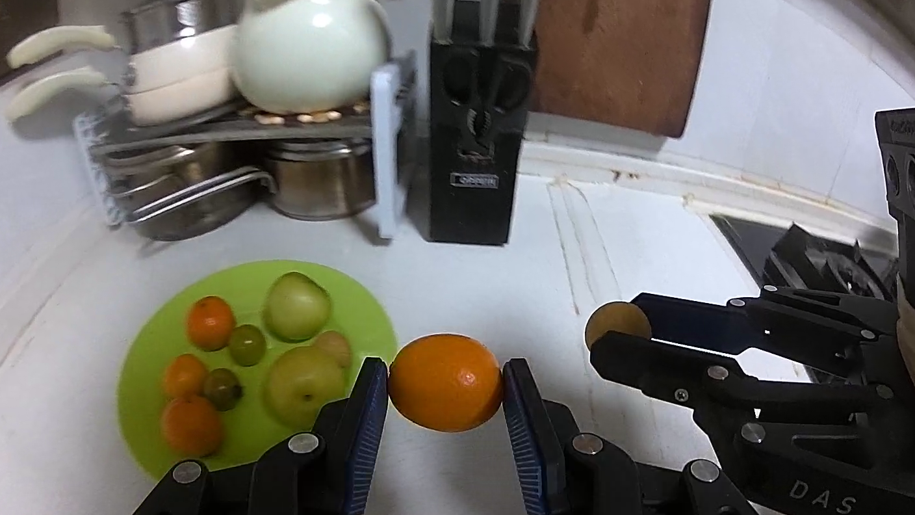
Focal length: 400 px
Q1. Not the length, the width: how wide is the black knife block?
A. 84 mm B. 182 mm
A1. A

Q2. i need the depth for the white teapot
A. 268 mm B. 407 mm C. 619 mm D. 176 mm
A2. A

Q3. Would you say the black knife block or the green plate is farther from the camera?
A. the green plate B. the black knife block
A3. B

